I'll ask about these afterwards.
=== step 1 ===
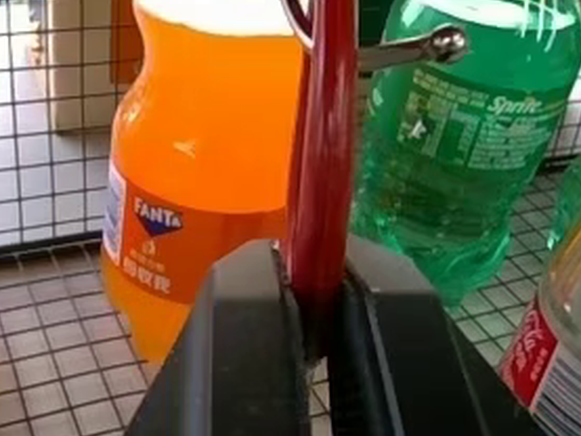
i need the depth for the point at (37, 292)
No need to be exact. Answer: The point at (37, 292) sits about 30 cm away.
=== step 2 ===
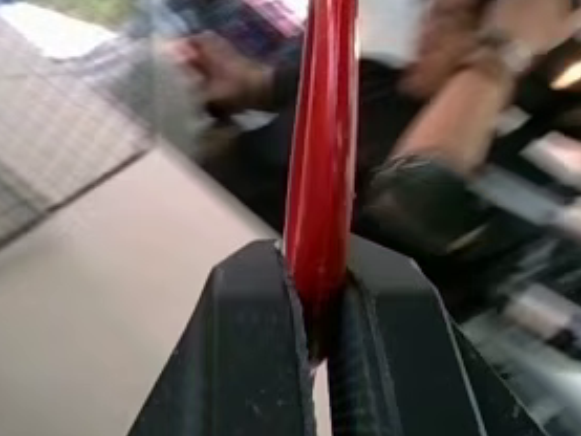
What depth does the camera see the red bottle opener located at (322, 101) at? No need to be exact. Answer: 8 cm or so.
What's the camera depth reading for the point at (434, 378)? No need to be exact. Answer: Roughly 7 cm from the viewpoint.
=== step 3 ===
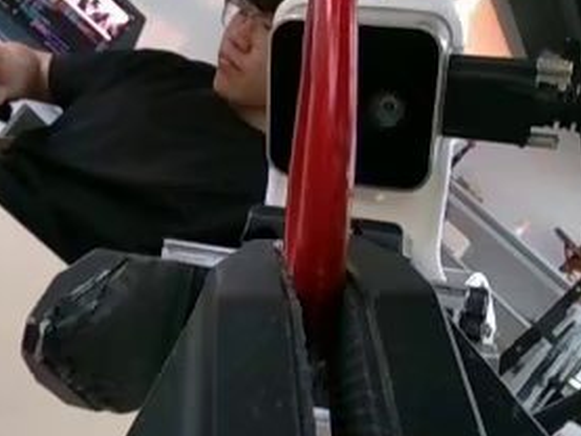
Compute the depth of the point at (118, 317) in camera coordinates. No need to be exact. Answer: About 13 cm.
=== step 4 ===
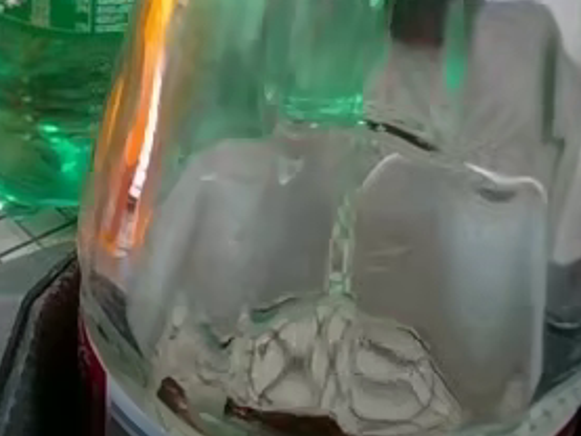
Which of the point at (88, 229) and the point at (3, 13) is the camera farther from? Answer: The point at (3, 13), it's more distant.
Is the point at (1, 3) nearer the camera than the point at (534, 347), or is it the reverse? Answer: That's the point at (534, 347).
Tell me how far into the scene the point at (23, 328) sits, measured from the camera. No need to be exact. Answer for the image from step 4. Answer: Approximately 7 cm.
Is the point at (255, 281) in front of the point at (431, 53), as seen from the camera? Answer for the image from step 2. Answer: Yes
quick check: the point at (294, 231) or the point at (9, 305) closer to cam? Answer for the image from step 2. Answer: Going with the point at (294, 231).
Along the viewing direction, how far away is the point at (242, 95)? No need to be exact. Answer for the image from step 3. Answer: Depth: 101 cm.
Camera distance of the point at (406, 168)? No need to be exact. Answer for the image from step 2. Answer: 26 cm.
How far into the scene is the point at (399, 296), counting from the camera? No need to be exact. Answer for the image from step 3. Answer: The point at (399, 296) sits about 8 cm away.
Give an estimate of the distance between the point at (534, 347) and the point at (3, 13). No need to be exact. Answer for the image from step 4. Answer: The distance is about 17 cm.
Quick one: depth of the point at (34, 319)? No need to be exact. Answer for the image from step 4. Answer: 7 cm or so.
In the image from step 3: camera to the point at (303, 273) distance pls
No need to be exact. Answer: About 9 cm.
